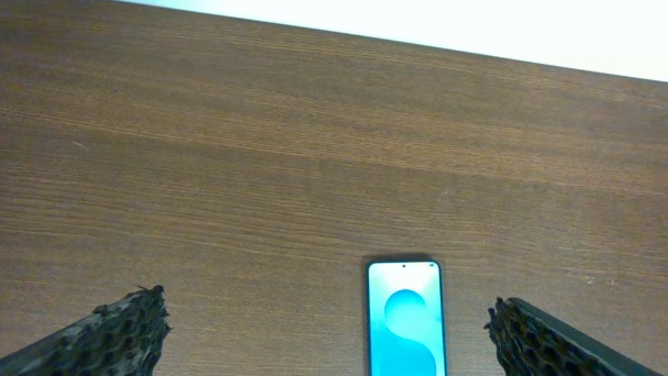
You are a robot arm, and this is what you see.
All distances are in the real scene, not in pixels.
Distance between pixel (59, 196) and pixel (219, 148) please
About 15.9 cm.
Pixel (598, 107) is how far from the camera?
About 42.9 cm.
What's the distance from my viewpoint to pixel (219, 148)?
About 37.3 cm.
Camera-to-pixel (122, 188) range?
About 35.6 cm.
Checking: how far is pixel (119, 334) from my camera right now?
About 8.1 cm.
